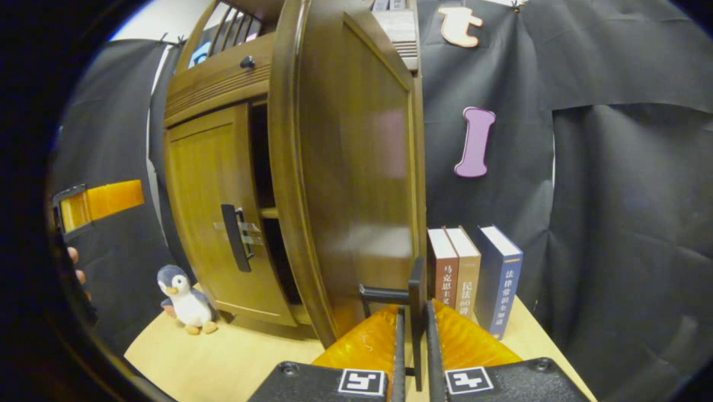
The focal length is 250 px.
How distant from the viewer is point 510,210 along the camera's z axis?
951mm

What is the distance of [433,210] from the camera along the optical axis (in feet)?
3.38

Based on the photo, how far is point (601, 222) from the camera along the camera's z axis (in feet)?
1.61

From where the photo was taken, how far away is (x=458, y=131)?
90.6 centimetres

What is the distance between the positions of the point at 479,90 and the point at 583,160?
537mm

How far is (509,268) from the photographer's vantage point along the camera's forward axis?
375mm

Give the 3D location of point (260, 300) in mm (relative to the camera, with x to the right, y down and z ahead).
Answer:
(-230, 247, 485)

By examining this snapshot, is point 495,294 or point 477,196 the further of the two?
point 477,196

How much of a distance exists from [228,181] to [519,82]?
116.1 cm

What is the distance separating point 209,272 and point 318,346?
0.34m

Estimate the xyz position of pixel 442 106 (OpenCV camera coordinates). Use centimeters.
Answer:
(33.5, -44.5, 88.9)

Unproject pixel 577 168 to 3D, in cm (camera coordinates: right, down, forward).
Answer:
(79.8, -15.1, 62.4)

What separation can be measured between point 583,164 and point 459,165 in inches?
20.26

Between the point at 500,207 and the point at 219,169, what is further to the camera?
the point at 500,207

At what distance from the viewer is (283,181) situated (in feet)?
0.34

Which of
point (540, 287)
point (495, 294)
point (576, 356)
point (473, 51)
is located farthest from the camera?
point (540, 287)

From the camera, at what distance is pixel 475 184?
37.77 inches

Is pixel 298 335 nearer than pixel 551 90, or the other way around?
pixel 298 335

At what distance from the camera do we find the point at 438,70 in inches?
33.50

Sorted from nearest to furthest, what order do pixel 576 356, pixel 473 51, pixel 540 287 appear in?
pixel 576 356 → pixel 473 51 → pixel 540 287

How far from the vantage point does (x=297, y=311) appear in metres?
0.49

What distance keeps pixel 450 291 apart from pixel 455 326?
362 mm

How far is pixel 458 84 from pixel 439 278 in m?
0.88
